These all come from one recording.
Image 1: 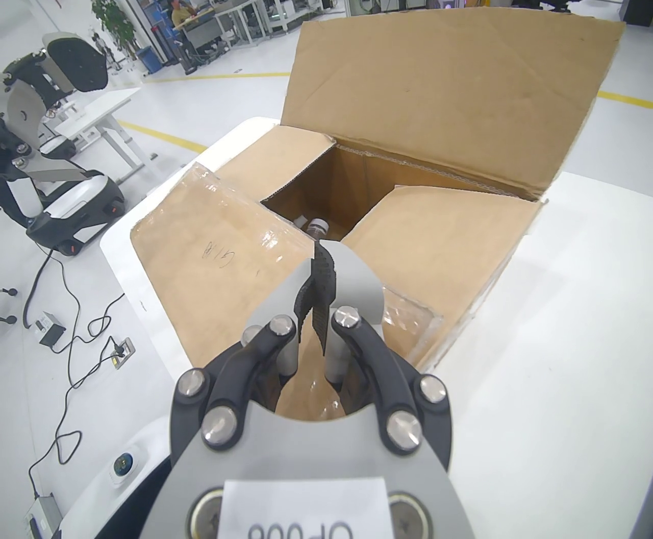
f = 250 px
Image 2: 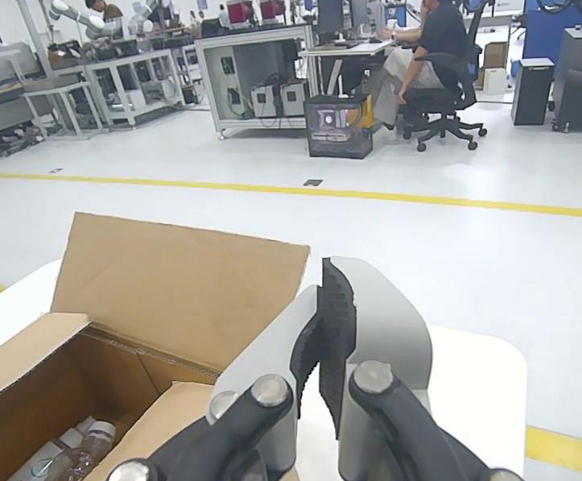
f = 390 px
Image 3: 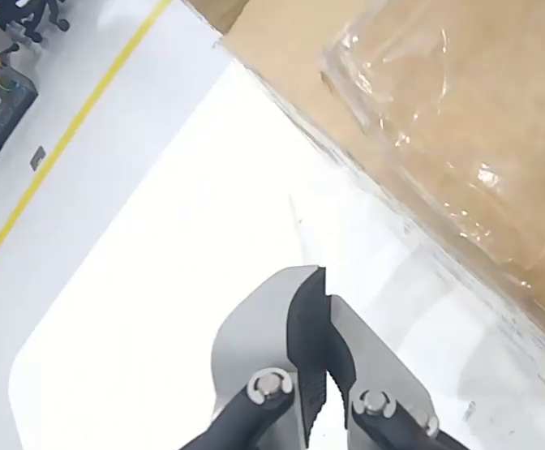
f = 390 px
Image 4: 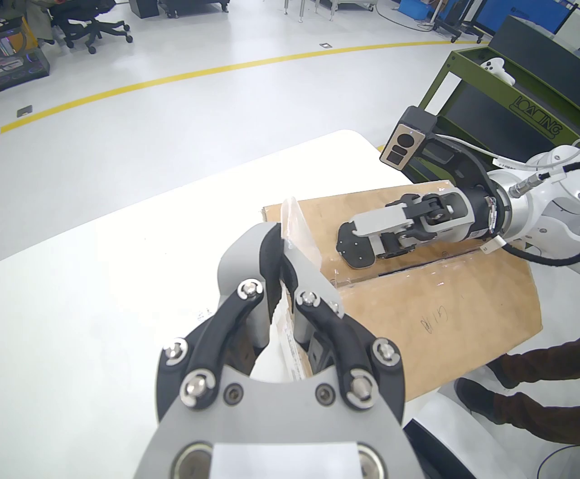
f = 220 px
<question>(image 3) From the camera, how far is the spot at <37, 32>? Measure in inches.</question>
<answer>about 113.6 in</answer>
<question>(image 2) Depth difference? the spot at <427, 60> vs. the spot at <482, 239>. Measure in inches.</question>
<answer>about 37.2 in</answer>
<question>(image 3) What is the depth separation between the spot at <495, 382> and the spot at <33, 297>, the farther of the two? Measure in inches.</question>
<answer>about 62.7 in</answer>
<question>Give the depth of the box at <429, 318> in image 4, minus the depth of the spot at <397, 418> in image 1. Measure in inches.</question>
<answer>6.6 in</answer>
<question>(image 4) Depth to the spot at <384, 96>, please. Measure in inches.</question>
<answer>about 77.7 in</answer>
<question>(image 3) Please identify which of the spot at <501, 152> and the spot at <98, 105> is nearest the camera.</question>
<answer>the spot at <501, 152></answer>
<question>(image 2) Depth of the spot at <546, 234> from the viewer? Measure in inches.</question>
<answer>about 69.8 in</answer>
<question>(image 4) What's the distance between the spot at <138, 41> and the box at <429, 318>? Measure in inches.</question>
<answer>about 127.4 in</answer>
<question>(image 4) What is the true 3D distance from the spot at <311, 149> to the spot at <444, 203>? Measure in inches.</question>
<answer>about 17.1 in</answer>
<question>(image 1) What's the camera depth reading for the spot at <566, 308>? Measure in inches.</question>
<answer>about 9.9 in</answer>
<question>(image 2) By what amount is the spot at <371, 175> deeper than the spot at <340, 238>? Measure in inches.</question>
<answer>about 26.9 in</answer>
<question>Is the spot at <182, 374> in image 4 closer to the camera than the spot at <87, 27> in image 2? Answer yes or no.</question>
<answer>yes</answer>
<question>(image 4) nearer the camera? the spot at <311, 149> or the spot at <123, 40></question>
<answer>the spot at <311, 149></answer>
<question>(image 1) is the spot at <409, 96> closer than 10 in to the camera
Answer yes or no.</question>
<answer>yes</answer>
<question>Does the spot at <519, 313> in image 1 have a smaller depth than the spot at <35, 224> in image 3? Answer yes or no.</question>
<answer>yes</answer>
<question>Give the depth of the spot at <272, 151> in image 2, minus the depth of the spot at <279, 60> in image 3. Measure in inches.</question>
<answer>128.7 in</answer>
